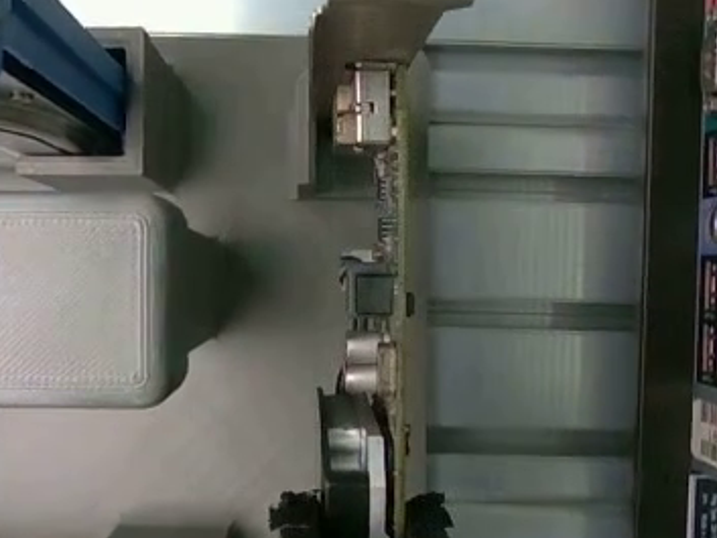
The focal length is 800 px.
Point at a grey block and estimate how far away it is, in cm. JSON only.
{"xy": [66, 299], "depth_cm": 10.4}
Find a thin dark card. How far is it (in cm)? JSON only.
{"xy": [376, 279], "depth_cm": 16.0}
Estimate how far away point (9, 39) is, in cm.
13.0
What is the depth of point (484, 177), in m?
0.253
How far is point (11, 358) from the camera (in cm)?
10.5
